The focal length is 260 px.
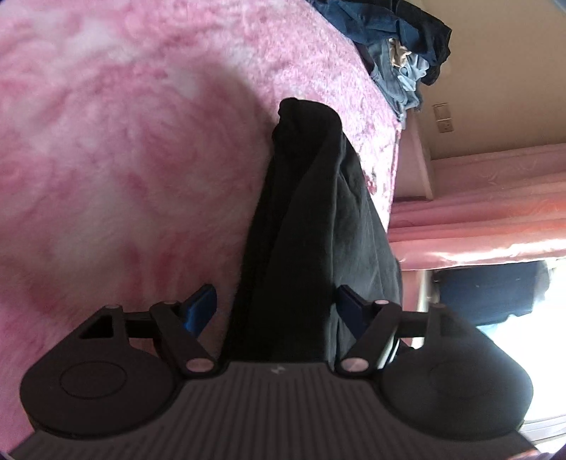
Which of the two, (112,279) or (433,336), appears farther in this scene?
(112,279)

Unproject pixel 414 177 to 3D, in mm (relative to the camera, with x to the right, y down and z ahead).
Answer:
(542, -198, 971)

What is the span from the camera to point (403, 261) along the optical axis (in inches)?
36.44

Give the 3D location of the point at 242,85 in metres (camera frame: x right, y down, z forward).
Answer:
(-0.031, -0.118, 0.199)

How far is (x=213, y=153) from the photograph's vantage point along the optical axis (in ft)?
0.558

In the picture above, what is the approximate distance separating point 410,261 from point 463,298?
15.99 inches

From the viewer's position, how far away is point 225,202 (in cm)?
17.2

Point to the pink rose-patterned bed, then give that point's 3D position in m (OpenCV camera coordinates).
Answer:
(123, 159), at (-0.083, -0.036, 0.122)

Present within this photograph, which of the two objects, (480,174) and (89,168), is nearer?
(89,168)

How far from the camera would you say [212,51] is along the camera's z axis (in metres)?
0.177

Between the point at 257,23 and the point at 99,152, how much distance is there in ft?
0.742

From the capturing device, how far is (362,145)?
38.3cm

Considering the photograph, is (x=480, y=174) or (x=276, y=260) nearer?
(x=276, y=260)

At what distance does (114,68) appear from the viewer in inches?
4.50

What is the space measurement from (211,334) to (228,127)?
0.141m

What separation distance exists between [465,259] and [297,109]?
0.882 m

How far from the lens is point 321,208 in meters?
0.156

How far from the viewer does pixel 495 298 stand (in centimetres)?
86.3
